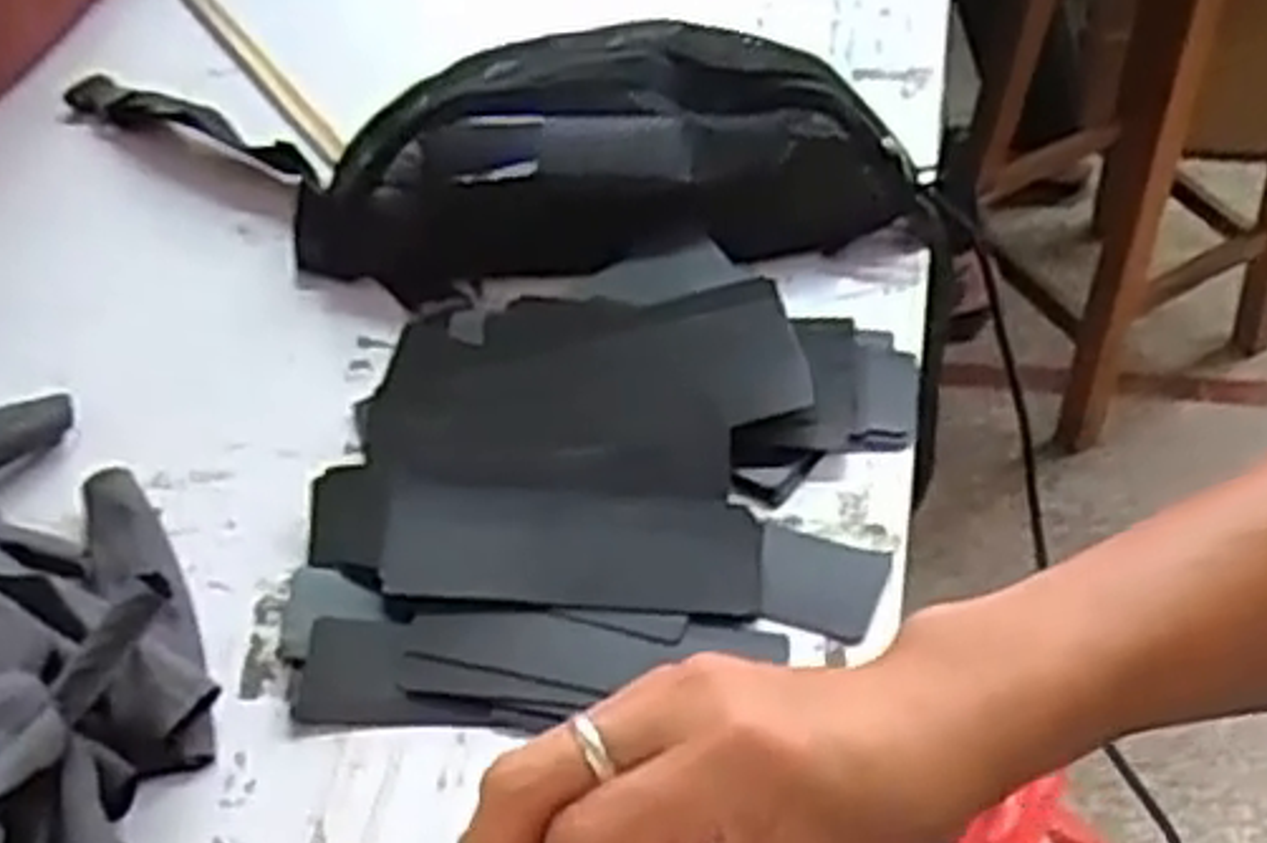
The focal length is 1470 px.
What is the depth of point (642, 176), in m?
0.68
